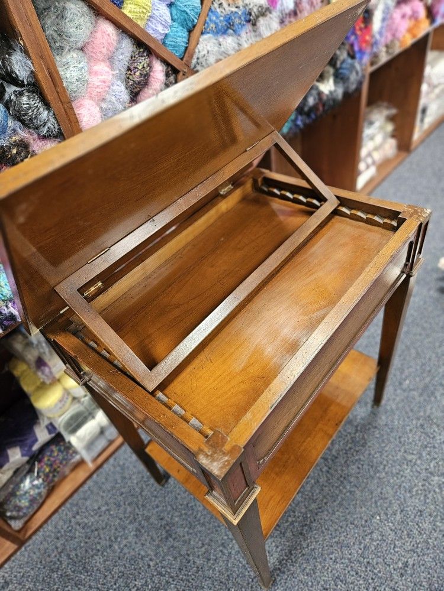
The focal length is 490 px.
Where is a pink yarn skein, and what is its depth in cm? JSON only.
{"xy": [153, 80], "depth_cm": 96.2}
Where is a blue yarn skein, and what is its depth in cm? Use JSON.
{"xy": [176, 39], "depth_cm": 97.6}
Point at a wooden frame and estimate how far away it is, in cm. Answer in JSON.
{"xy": [228, 302], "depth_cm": 85.1}
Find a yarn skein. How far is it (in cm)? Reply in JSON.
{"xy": [32, 111], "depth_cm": 82.3}
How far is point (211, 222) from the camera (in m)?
1.055
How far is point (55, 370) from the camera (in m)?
1.174
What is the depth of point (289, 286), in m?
0.899
